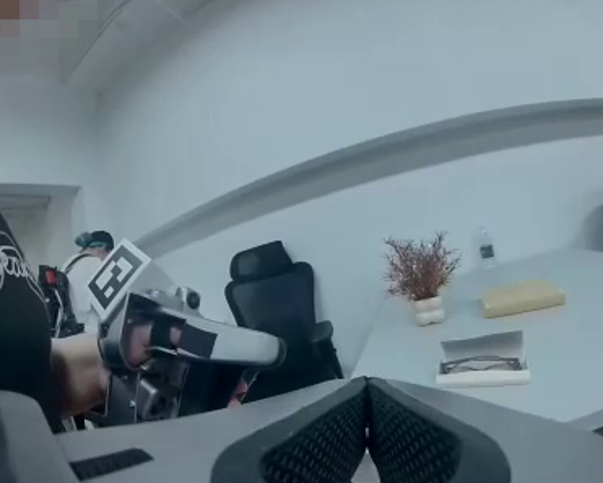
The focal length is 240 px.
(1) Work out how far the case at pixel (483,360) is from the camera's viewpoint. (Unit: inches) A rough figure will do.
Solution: 13in
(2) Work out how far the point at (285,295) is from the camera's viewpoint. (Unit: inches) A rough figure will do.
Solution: 54in
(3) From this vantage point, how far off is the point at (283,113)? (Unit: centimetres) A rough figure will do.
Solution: 128cm
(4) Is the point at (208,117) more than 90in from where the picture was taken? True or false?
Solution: false
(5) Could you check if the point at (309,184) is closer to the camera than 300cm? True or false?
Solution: true
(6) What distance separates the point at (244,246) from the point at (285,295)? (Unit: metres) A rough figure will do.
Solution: 0.44m
